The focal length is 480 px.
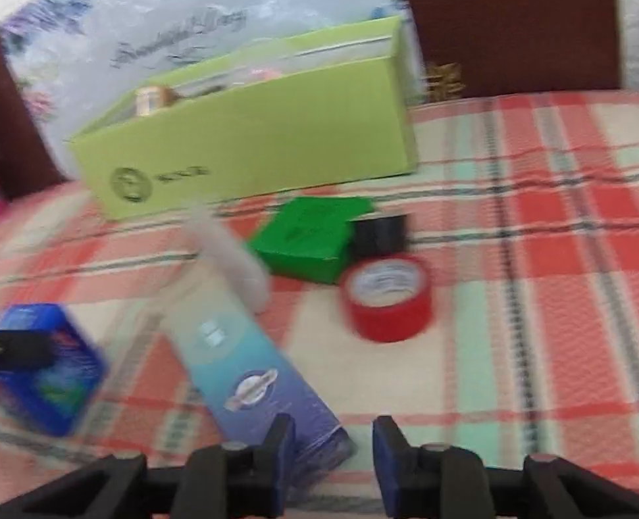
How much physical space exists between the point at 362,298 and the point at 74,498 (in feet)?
0.56

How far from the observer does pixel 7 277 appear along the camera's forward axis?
0.41m

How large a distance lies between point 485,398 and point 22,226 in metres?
0.55

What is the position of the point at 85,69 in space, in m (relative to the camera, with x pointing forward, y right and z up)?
(0.505, -0.276, 0.231)

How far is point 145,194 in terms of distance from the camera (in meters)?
0.39

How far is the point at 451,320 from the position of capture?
22.8 centimetres

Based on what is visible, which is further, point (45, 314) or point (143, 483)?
point (45, 314)

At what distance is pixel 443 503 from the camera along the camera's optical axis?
0.235 feet

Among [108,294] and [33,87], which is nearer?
[108,294]

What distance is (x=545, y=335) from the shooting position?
0.20 metres

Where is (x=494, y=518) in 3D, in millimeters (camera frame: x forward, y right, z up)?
(65, 27, -40)

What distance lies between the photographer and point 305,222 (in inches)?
11.60

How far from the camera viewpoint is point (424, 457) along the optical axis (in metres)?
0.10

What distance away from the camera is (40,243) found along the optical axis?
0.45 m

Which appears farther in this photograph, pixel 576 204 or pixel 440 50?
pixel 440 50

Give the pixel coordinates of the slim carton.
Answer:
[256,381]

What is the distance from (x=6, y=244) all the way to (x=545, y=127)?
567 mm

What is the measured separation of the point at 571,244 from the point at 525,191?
62mm
